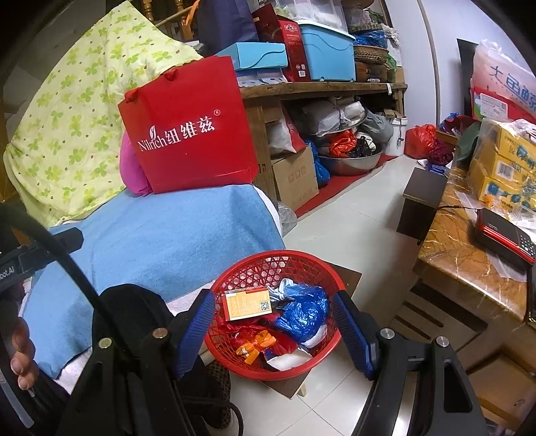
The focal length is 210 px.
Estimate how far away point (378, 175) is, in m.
1.250
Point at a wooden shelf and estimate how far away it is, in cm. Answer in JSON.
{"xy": [322, 88], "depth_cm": 72.8}
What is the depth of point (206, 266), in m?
0.368
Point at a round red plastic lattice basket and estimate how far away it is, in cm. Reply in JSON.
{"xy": [273, 314], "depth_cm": 33.9}
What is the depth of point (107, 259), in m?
0.371
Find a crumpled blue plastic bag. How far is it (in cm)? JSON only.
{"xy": [302, 312], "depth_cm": 30.6}
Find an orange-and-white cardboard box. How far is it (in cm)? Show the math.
Pixel: (248, 304)
Edge pixels: (223, 306), (270, 299)
Size in the image = sqrt((270 - 223)**2 + (306 - 299)**2) = 48 px
Physical size ~ 8.1 cm
Depth = focal length * physical size / size in the image = 210 * 8.1 / 48 = 35.4 cm
